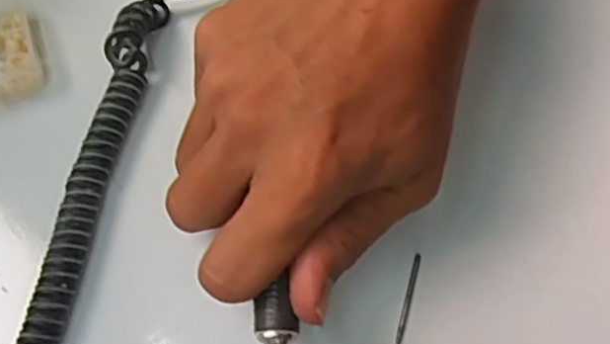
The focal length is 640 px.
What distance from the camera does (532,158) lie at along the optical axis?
0.284 metres

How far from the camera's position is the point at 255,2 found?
23.6 centimetres

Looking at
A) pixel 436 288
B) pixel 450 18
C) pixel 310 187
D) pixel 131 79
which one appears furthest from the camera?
pixel 131 79

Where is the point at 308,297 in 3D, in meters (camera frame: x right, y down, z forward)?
(0.001, 0.042, 0.220)

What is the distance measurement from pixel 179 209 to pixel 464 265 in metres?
0.116

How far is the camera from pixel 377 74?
217 mm

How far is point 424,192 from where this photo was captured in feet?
0.777

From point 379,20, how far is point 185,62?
121 millimetres

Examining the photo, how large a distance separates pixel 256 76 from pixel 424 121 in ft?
0.196

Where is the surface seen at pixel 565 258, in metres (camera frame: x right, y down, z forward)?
(0.103, 0.034, 0.265)

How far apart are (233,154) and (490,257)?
116mm

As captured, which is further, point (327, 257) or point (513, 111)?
point (513, 111)

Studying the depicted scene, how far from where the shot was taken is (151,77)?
0.995 ft

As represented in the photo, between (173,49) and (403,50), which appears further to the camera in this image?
(173,49)

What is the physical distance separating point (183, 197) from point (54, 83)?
11.0 cm

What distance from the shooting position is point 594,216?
0.274 m

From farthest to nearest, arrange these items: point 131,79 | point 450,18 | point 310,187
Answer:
point 131,79, point 450,18, point 310,187

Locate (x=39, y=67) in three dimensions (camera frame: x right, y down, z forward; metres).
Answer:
(-0.128, -0.050, 0.301)

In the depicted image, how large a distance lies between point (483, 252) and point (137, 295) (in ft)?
0.460

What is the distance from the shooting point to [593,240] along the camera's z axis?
269 mm

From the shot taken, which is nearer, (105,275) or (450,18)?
(450,18)

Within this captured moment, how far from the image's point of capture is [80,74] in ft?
1.008

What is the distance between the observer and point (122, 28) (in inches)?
11.23
